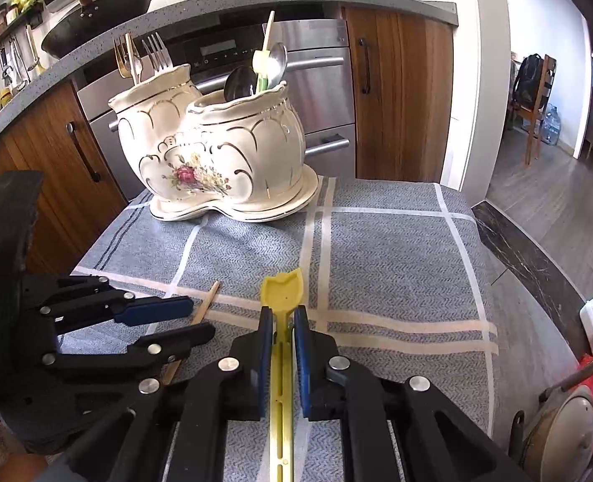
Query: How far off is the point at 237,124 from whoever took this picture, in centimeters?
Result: Around 16.0 centimeters
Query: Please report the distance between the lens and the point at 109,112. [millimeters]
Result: Around 356 millimeters
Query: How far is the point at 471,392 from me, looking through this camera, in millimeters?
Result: Around 106 millimeters
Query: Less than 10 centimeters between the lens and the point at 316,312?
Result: No
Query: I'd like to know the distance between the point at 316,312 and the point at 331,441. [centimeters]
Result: Around 8.4 centimeters
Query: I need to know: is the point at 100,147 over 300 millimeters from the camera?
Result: Yes
